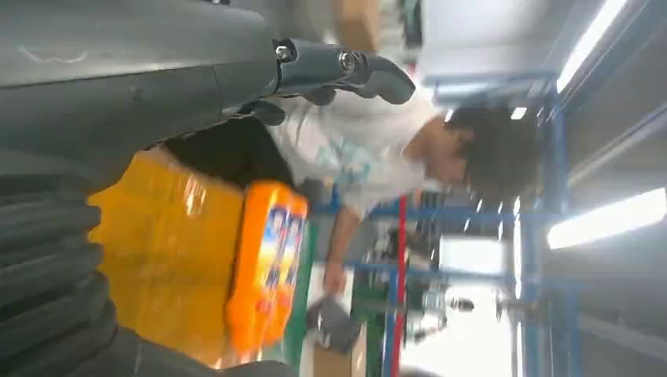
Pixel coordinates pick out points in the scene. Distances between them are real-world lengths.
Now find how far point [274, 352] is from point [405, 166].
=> roughly 52 cm
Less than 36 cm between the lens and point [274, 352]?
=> no
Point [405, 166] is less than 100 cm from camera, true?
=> yes
